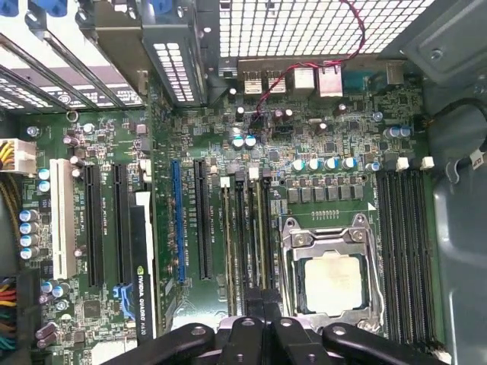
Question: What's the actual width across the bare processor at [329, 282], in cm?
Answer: 4.4 cm

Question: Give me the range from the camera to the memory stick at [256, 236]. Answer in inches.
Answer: 9.1 in

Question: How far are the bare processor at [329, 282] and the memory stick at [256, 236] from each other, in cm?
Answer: 6.5 cm

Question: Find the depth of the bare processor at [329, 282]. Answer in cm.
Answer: 22.7 cm

